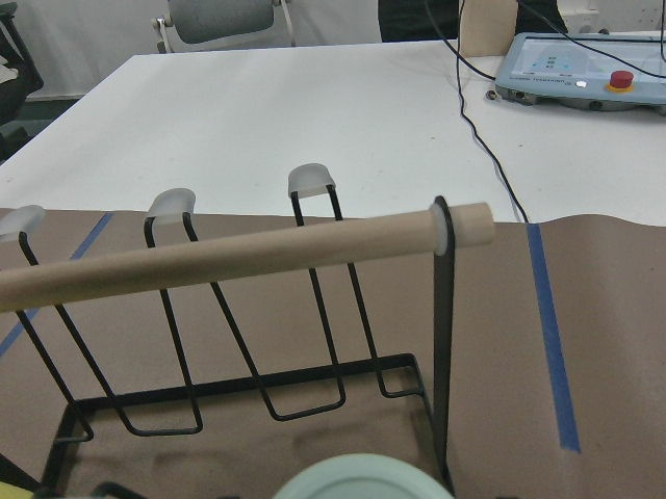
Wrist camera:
**The wooden bar at 238,260 or point 228,197, farther from camera?**
Point 228,197 is more distant.

**Let me know the depth of point 104,401.**
Its depth is about 315 mm.

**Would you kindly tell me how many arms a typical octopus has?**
A typical octopus has eight arms.

**Is point 149,396 nearer the camera than point 170,206, or is it the reverse?**
Closer: point 170,206

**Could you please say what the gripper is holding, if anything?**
Nothing that can be seen

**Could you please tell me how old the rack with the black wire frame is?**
I can't tell the rack's age from the photo.

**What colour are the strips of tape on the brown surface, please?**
Blue

